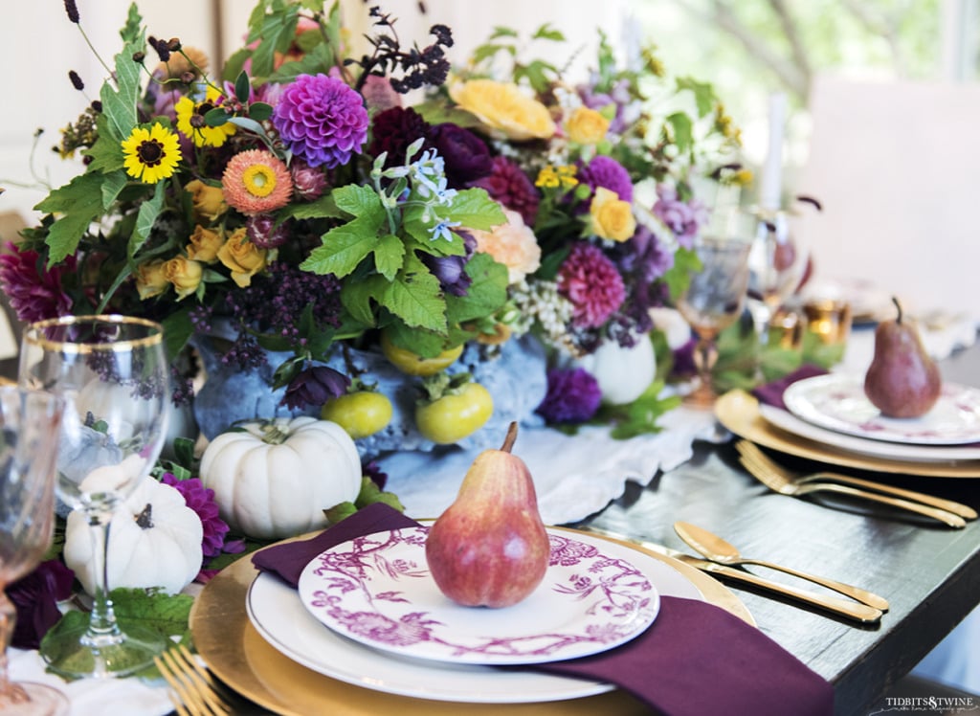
**If I'm looking through this camera, how far away is the gold spoon in metres? Roughly is fine.**
1.19 metres

**What's the straight distance from the gold knife at (754, 581) over to the gold spoon at (735, 557) in metres? Roughly is fine.**
0.04 metres

**Quick one: the clear stemmed glass at (102, 458) nearer the lens than point (193, 301)? Reply YES or NO.**
YES

